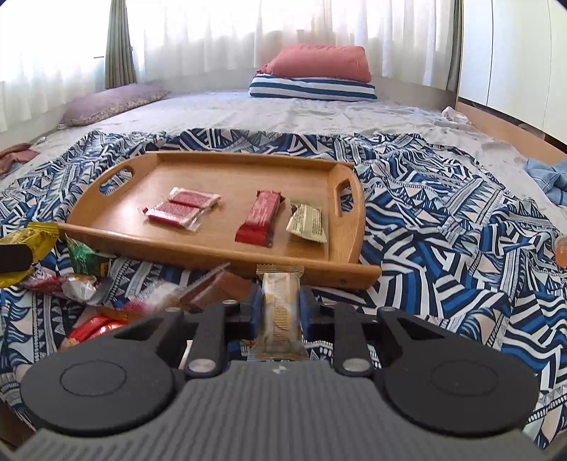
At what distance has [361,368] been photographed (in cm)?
5.4

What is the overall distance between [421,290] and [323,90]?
1.191m

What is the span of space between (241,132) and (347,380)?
0.537m

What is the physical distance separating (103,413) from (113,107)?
157.5 centimetres

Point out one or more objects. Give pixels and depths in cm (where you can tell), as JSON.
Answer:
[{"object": "red bag", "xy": [92, 326], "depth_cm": 13.3}, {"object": "green packet", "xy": [85, 259], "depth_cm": 19.2}, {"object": "brown packet", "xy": [215, 286], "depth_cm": 19.8}, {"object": "blue patterned blanket", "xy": [442, 230], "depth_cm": 27.4}, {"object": "clear-wrapped cracker pack", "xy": [280, 333]}]

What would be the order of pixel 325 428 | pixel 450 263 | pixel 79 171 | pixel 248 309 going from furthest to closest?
pixel 79 171
pixel 450 263
pixel 248 309
pixel 325 428

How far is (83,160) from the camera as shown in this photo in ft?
1.684

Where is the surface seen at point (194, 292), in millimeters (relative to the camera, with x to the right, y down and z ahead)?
(-66, 51, 191)

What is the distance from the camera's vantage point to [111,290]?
20.3cm

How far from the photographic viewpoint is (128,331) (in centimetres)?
6.8

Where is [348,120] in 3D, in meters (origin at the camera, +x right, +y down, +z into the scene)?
(0.219, -0.338, 0.782)

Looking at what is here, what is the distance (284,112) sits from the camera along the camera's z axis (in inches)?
31.95

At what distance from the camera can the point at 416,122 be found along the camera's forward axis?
33.90 inches

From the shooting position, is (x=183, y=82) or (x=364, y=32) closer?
(x=364, y=32)

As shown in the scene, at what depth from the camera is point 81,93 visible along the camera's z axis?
45.27 inches

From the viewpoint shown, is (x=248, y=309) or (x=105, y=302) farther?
(x=105, y=302)

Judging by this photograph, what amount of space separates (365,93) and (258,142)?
0.937 m

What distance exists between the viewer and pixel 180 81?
5.016ft
